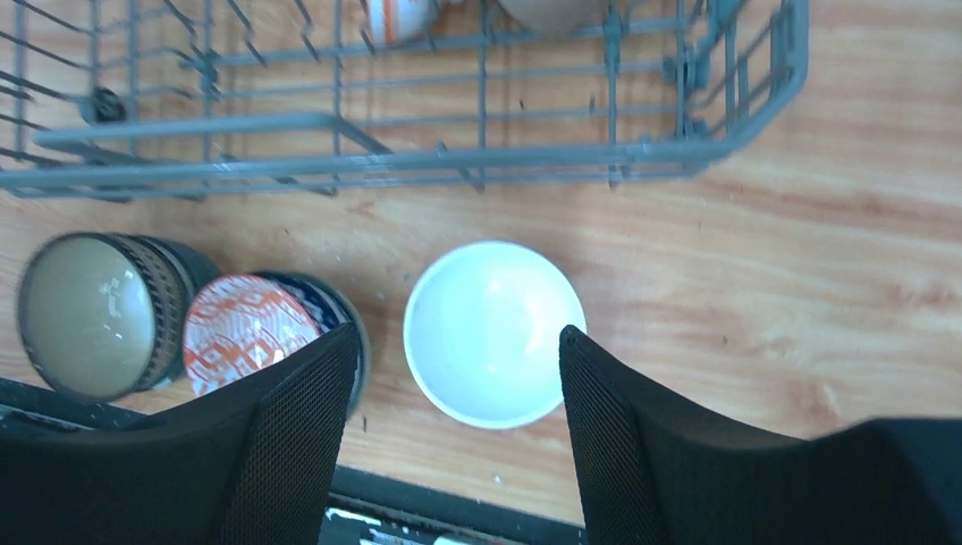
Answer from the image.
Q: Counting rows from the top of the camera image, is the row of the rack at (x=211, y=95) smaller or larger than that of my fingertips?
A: smaller
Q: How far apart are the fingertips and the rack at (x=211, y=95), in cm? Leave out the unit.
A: 34.9
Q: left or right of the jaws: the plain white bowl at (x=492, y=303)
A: right
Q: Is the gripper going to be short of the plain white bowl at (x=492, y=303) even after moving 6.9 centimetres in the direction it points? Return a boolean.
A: true
